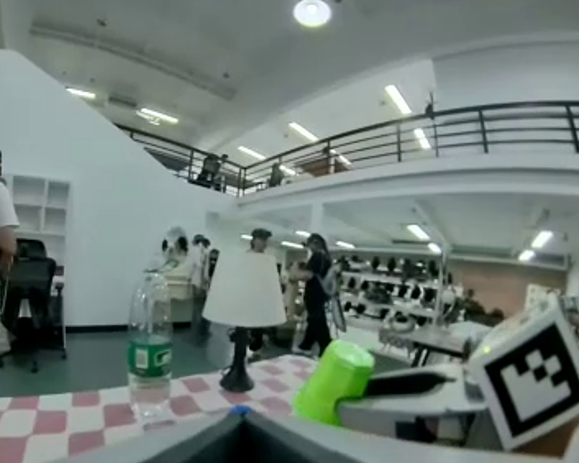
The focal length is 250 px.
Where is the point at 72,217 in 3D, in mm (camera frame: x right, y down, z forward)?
(-2273, -278, 2063)

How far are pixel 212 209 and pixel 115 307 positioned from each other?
3.061 meters

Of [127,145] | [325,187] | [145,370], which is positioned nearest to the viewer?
[145,370]

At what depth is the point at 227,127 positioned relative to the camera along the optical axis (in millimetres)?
6218

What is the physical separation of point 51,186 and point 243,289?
2.781 metres

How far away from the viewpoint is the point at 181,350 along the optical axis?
2.221 m

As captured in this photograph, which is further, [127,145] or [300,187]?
[300,187]

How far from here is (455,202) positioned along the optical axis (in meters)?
3.234

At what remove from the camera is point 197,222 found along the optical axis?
348.8 centimetres

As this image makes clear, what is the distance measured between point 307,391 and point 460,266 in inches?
300.47

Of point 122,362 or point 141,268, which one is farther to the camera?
point 141,268

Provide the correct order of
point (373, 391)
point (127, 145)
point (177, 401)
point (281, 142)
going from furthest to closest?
1. point (281, 142)
2. point (127, 145)
3. point (177, 401)
4. point (373, 391)

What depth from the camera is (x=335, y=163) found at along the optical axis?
4.386 m

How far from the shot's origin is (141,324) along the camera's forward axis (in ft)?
1.178

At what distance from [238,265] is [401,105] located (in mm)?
6223

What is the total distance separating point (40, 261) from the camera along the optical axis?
4.119 ft

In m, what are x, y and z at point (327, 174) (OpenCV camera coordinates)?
(0.647, -0.969, 4.382)

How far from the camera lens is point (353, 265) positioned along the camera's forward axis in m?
3.862

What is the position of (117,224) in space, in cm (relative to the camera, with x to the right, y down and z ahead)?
(-198.3, -17.5, 248.3)

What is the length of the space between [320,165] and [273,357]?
11.639 ft

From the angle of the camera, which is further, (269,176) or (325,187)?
(269,176)

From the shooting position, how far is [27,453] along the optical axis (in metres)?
0.131

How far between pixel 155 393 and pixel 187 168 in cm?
517.6
